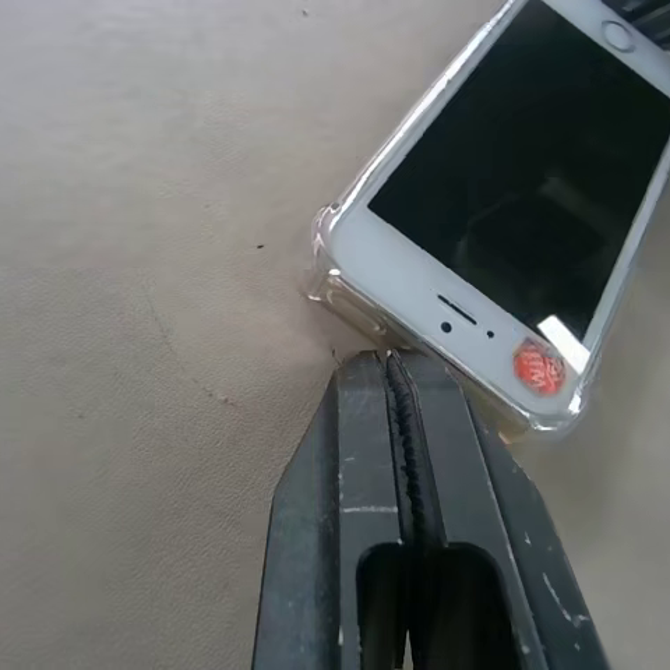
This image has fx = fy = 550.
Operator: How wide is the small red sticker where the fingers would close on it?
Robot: Maybe 1.1 centimetres.
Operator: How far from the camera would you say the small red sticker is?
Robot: The camera is 10.6 centimetres from the small red sticker.
